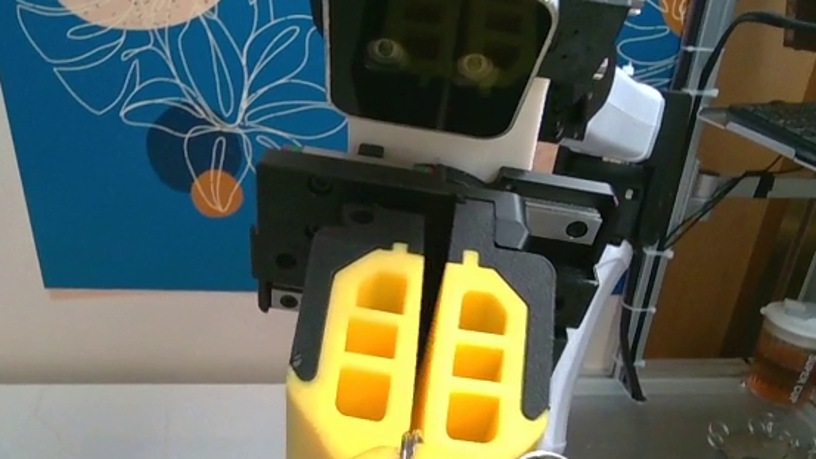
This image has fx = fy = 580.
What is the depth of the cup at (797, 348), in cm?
81.3
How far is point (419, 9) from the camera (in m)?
0.108
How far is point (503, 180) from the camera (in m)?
0.175
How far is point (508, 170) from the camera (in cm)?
17.7
